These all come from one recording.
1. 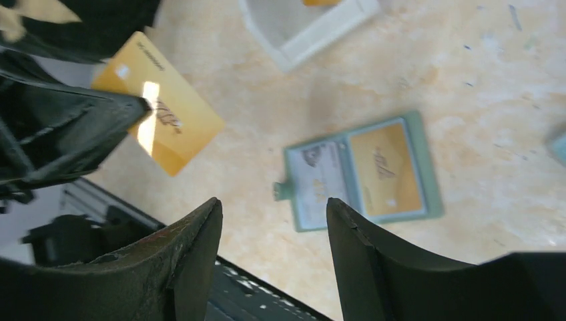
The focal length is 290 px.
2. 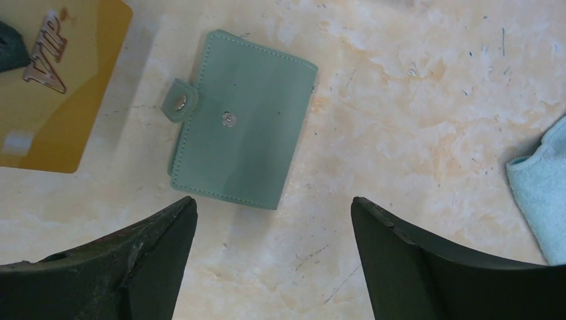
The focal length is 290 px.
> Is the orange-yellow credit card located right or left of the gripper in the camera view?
Left
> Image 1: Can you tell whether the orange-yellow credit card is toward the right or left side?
Left
